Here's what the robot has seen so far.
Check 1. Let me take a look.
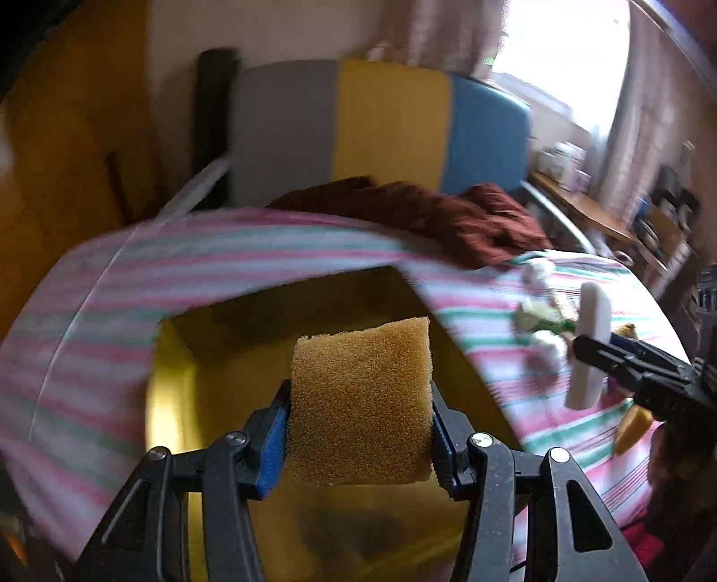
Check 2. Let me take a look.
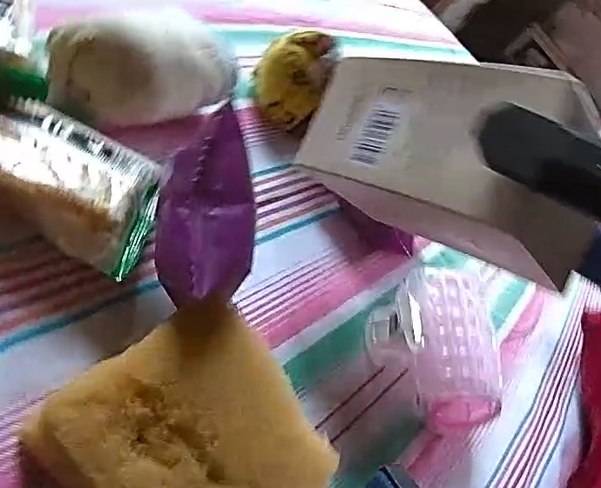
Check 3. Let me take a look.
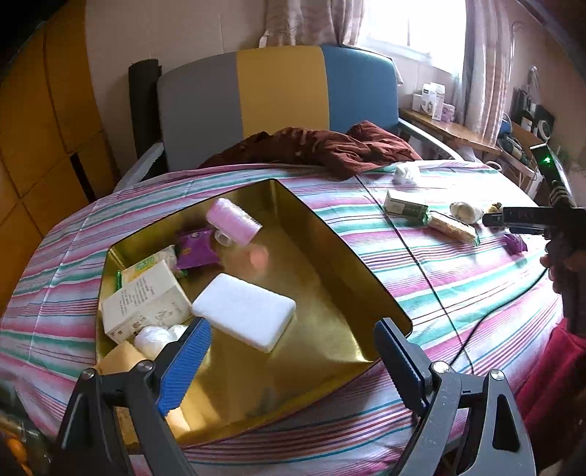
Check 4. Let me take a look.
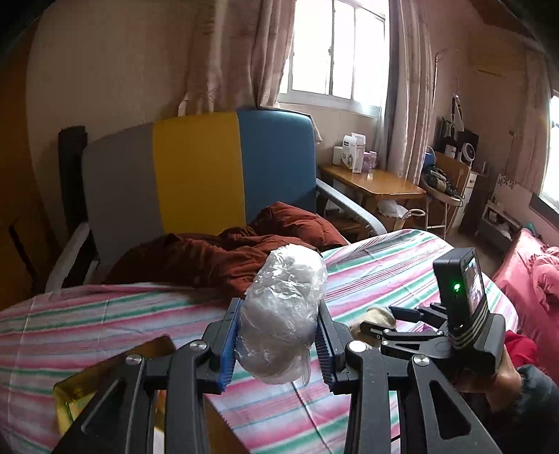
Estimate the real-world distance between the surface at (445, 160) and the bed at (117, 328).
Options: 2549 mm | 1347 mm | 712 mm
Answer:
2549 mm
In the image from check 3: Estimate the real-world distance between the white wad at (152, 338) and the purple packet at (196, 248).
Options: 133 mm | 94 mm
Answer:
133 mm
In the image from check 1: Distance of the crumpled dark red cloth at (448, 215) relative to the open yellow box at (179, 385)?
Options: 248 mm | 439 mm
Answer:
439 mm
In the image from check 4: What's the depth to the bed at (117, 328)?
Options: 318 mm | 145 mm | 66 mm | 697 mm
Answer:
318 mm
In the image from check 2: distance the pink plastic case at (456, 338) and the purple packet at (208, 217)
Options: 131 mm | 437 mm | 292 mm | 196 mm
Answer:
131 mm
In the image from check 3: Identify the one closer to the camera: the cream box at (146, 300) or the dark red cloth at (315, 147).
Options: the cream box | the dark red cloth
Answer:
the cream box
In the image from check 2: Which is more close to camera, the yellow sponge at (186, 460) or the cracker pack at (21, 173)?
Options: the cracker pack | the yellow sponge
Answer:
the yellow sponge
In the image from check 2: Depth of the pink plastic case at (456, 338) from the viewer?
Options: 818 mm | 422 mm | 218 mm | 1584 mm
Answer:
218 mm
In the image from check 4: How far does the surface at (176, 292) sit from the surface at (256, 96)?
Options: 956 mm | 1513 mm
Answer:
956 mm
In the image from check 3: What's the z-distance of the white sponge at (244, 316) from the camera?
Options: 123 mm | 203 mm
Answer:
203 mm
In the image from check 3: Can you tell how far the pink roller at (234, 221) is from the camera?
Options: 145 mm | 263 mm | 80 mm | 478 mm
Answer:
263 mm
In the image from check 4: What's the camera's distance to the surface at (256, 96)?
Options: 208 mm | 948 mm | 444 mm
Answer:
948 mm
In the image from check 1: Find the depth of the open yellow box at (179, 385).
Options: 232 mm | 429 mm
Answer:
232 mm
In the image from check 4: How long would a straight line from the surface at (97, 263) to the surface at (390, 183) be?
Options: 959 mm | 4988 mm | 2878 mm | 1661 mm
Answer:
1661 mm
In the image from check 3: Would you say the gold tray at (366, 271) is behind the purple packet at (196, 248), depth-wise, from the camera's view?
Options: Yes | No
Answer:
No
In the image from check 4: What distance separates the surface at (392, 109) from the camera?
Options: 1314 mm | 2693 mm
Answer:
1314 mm
